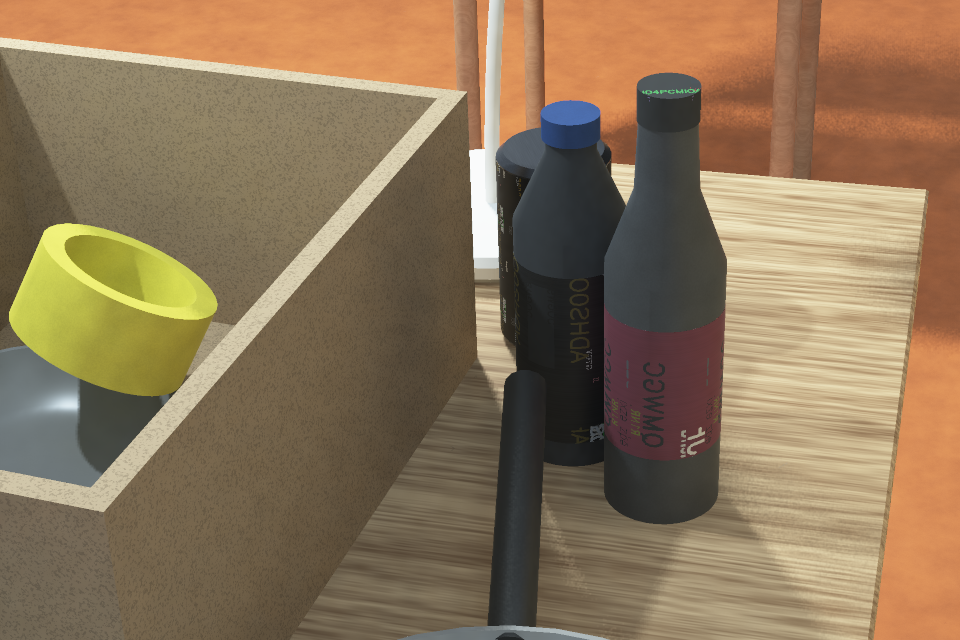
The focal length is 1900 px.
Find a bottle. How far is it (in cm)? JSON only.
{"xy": [664, 321], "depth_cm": 91.5}
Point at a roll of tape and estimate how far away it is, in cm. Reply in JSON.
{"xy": [108, 319], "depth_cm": 98.2}
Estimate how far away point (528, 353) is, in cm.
100.1
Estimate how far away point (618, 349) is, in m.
0.94
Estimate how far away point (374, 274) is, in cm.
94.4
